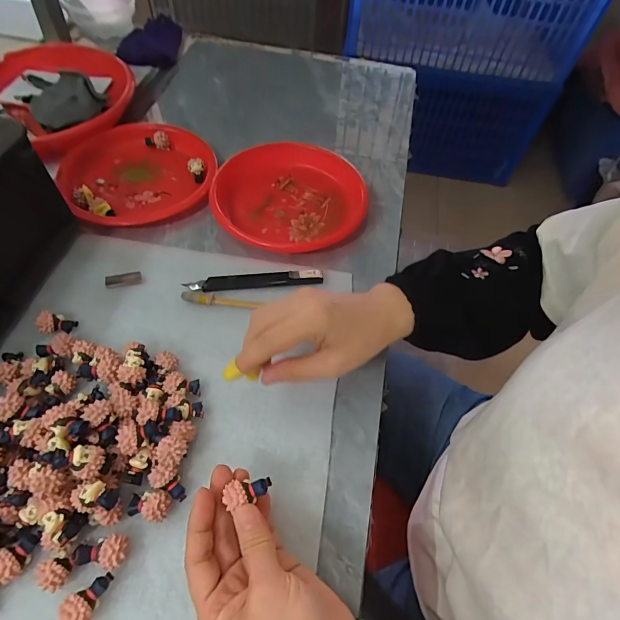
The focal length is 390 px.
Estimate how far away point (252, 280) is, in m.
0.388
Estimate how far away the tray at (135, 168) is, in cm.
47.3
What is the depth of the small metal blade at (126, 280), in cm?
38.5
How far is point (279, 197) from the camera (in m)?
0.445
